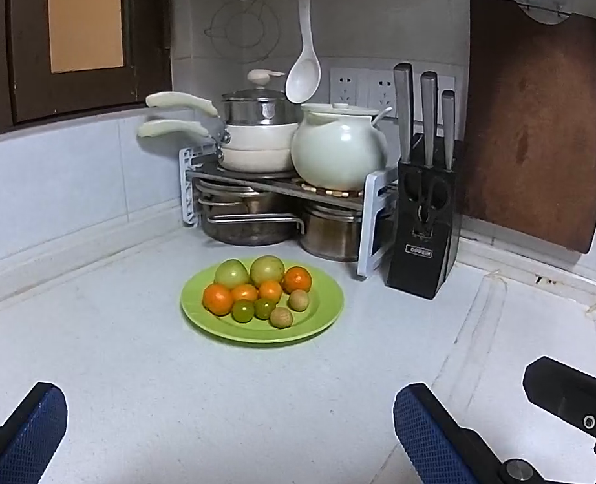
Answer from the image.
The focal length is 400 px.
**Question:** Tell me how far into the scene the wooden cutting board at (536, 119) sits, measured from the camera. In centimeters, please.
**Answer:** The depth is 55.0 cm.

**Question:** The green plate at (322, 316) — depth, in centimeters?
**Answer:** That's 50.6 cm.

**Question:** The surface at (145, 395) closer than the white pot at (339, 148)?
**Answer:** Yes

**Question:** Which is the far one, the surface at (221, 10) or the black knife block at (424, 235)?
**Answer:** The more distant is the surface at (221, 10).

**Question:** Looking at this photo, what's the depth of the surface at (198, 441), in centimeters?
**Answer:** Approximately 32.0 cm.

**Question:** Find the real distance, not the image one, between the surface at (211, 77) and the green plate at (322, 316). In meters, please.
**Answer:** About 0.549 m.

